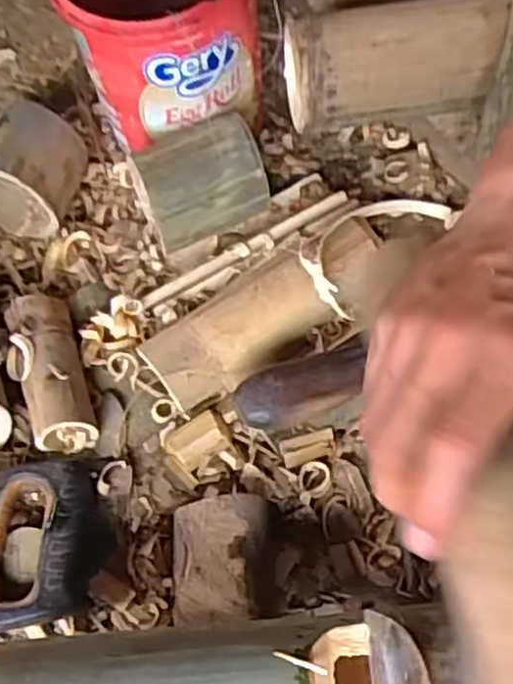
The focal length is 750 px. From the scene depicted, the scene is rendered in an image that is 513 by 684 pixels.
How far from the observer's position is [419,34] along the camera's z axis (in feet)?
1.919

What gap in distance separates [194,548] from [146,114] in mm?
324

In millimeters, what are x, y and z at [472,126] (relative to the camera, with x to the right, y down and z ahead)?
(173, -163, 653)

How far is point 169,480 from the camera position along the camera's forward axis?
0.540 m

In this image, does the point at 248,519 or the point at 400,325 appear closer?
the point at 400,325

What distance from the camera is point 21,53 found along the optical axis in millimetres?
736

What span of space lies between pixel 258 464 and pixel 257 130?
297 millimetres

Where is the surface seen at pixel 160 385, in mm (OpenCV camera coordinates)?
(-71, 35, 564)

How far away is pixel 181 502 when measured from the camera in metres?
0.534

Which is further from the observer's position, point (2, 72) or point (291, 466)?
point (2, 72)

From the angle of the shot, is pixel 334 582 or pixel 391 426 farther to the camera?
pixel 334 582

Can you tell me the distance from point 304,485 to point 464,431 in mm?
292

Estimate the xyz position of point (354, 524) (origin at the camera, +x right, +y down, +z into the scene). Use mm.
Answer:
(74, 137, 540)

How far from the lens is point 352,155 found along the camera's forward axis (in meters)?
0.684

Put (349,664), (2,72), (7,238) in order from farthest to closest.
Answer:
1. (2,72)
2. (7,238)
3. (349,664)

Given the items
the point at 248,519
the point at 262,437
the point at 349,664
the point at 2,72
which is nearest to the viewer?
the point at 349,664

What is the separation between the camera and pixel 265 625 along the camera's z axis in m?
0.418

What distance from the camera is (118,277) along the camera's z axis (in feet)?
2.006

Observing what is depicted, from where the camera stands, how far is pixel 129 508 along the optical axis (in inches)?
21.00

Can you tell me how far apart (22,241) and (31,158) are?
0.226ft

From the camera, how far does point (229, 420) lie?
1.823ft

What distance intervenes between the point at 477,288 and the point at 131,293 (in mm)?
350

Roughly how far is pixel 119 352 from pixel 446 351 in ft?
1.101
